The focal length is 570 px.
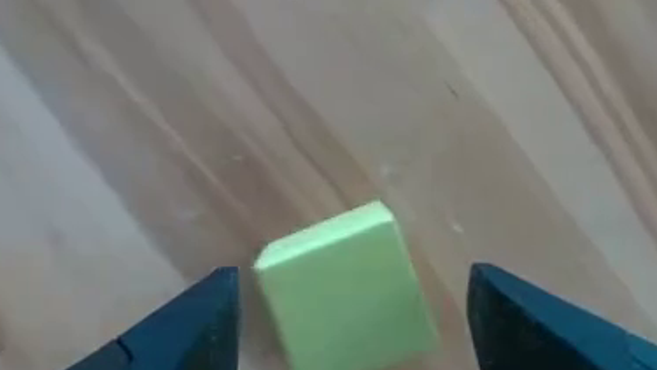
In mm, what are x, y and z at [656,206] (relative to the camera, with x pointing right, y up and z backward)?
(82, -5, -145)

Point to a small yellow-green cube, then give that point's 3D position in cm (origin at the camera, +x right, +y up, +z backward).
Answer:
(340, 297), at (0.2, -2.3, -11.6)

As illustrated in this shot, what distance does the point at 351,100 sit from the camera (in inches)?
5.63

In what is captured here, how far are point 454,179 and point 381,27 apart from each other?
4.2cm

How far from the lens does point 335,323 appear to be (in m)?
0.116

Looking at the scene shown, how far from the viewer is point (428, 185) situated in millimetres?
144

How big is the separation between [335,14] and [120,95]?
5.8 centimetres

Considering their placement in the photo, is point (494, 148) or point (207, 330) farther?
point (494, 148)

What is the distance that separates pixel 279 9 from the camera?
0.142 m

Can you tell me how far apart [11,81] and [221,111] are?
54 mm

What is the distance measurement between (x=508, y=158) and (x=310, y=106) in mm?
51

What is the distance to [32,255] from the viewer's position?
0.143 m

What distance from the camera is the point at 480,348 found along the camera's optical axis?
10.0 cm

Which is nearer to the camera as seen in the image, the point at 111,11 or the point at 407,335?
the point at 407,335

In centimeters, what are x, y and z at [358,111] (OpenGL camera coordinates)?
(0.7, 1.8, -14.3)

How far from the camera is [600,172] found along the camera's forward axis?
5.70 inches

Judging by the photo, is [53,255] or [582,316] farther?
[53,255]

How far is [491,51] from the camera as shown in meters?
0.143
